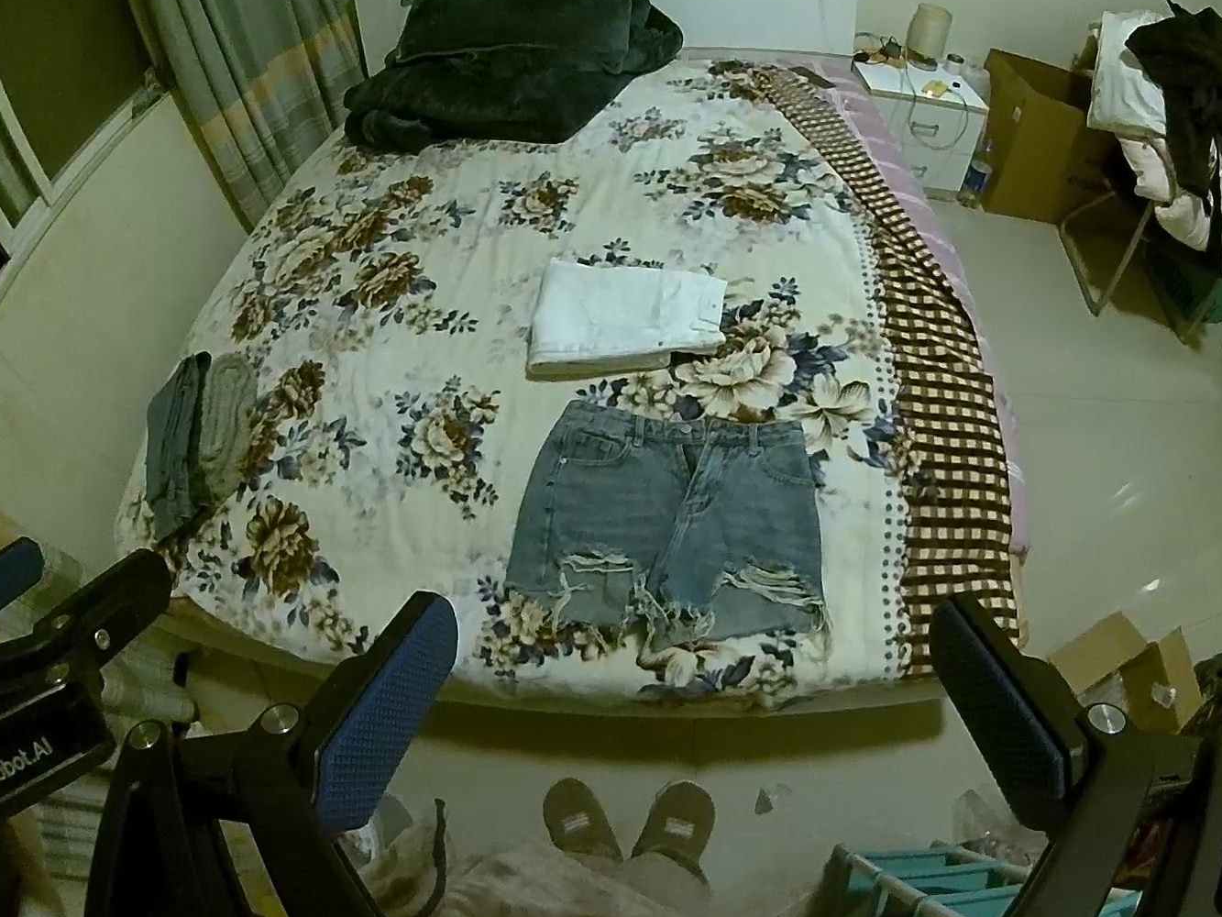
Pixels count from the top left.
> The blue denim @ <678, 529>: how wide?
[1] 29 centimeters [2] 48 centimeters [3] 77 centimeters [4] 18 centimeters
2
> Please tell me whether the blue denim @ <678, 529> or the floral blanket @ <378, 301> is farther from the camera.
[1] the blue denim [2] the floral blanket
2
